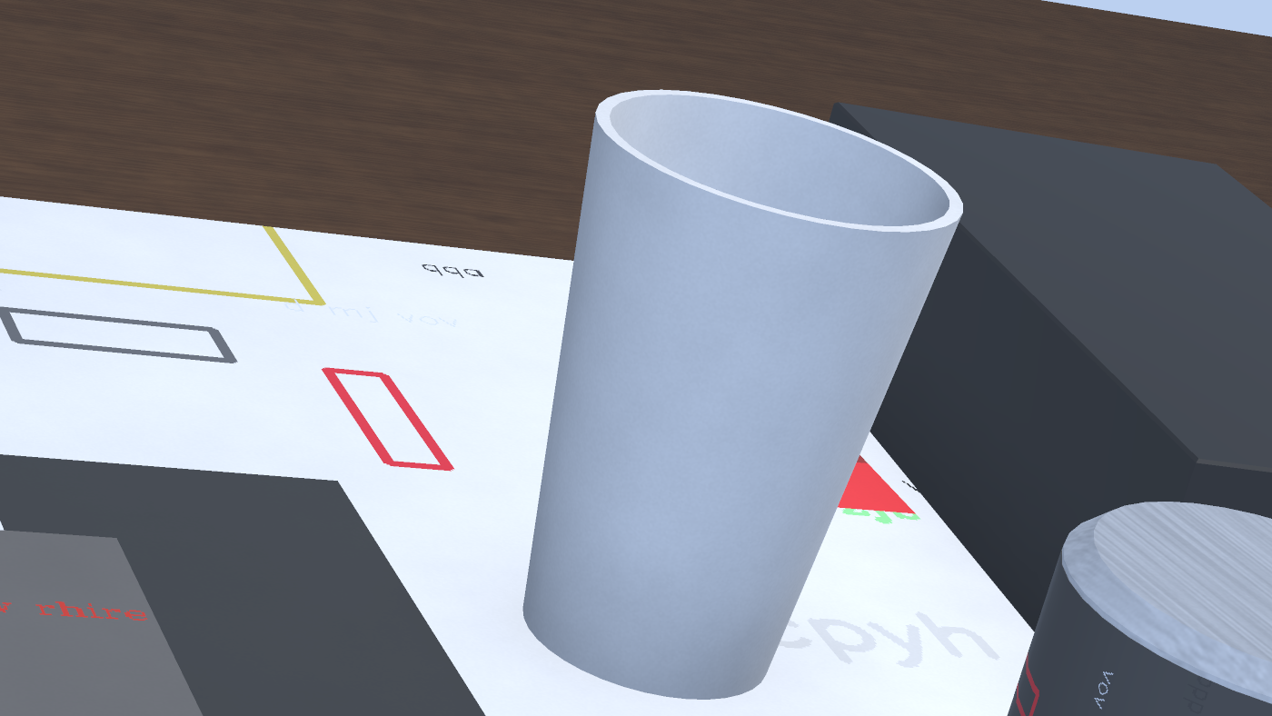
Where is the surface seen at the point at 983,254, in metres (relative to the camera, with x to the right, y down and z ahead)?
(0.089, -0.026, 0.839)

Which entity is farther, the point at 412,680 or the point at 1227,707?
the point at 412,680

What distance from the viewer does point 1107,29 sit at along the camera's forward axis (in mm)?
5782

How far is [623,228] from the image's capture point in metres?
0.674

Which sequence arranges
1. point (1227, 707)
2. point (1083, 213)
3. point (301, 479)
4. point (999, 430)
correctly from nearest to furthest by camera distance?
1. point (1227, 707)
2. point (301, 479)
3. point (999, 430)
4. point (1083, 213)

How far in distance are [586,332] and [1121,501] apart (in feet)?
0.476

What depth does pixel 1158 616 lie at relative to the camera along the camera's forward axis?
20.60 inches

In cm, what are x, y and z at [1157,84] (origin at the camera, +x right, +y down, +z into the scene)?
(87.1, -45.7, 548.8)

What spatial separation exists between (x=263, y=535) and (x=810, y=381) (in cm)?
13.6

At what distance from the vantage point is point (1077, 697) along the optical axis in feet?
1.749

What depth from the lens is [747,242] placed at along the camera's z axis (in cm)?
66.0

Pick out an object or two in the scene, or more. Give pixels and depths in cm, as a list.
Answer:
- cup (718,378): 67.3 cm

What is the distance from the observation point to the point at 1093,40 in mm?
5673

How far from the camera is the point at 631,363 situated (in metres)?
0.680

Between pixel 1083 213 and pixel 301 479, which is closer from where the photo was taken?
pixel 301 479

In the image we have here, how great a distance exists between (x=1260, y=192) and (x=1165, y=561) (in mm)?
4534

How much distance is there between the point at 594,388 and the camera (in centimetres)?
68.9

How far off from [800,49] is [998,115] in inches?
12.78
